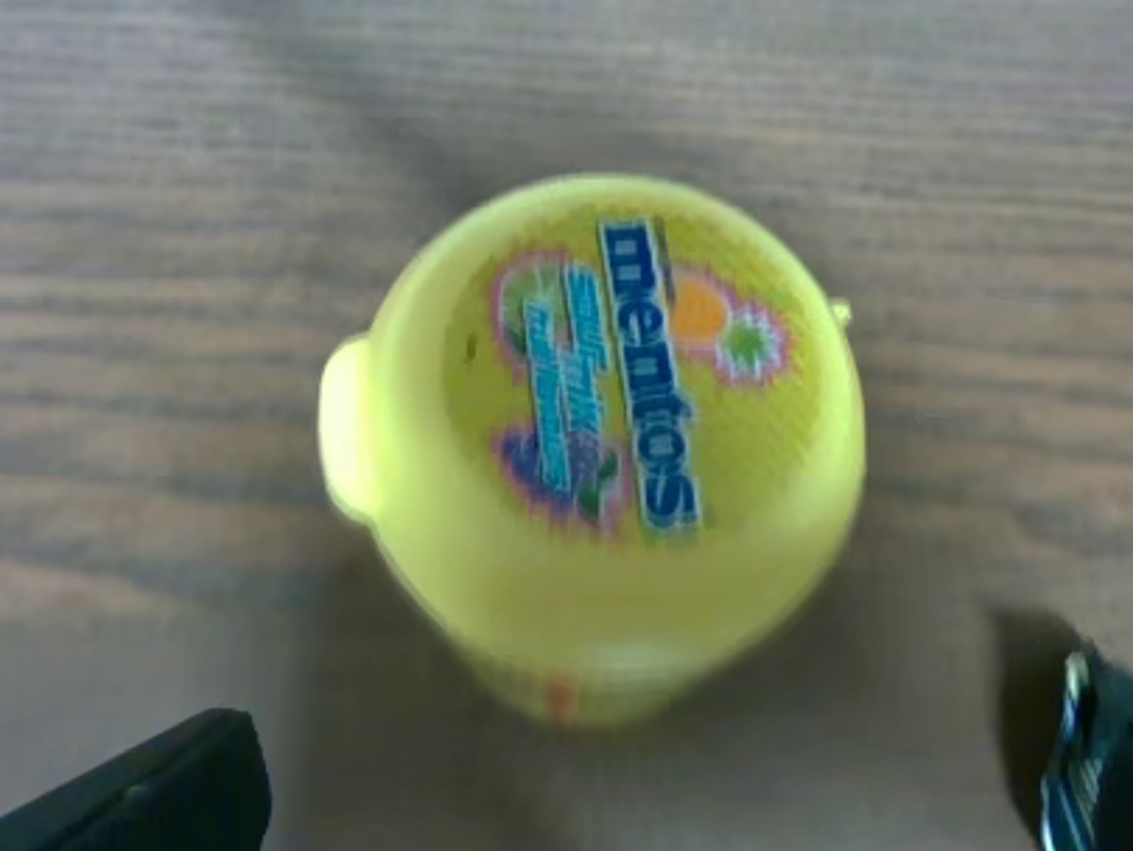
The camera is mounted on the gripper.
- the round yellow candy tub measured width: 54 millimetres.
